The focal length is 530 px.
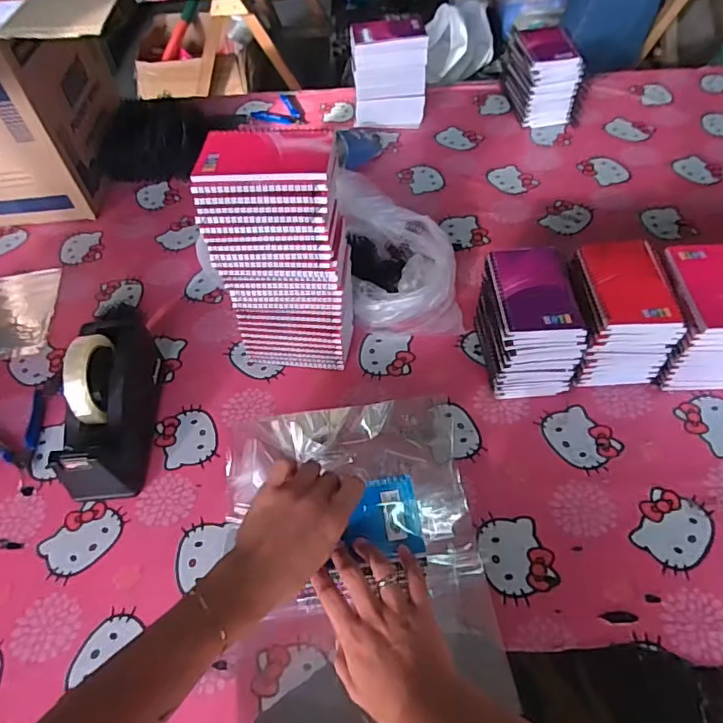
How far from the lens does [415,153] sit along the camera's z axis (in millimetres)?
1023

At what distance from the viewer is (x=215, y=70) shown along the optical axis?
7.433ft

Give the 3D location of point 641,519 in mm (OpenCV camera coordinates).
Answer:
(301, 170, 572)

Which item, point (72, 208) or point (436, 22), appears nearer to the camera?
point (72, 208)

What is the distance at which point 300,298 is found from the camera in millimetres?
623

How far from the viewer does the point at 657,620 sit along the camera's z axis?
51.3 cm

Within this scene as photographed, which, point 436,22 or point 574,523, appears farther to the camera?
point 436,22

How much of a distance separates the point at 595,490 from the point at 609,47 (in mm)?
1818

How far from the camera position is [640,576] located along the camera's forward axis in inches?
21.16

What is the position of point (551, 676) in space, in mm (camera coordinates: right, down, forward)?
(174, 288, 487)

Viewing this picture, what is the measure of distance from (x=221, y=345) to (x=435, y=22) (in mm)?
1965

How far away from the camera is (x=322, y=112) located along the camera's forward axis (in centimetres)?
114.2

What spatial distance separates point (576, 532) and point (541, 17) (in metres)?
2.61

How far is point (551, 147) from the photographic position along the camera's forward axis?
100.8 cm

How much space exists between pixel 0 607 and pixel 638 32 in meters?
2.25

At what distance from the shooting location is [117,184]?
3.316ft

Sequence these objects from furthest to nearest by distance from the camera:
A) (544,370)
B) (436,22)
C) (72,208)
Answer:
(436,22) → (72,208) → (544,370)

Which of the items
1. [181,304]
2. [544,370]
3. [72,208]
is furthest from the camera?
[72,208]

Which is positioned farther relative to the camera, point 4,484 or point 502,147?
point 502,147

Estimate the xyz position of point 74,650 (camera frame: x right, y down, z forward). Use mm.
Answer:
(-287, 289, 533)

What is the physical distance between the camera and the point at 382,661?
0.43 m

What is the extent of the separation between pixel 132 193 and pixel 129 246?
0.15 metres

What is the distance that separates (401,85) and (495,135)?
0.679ft
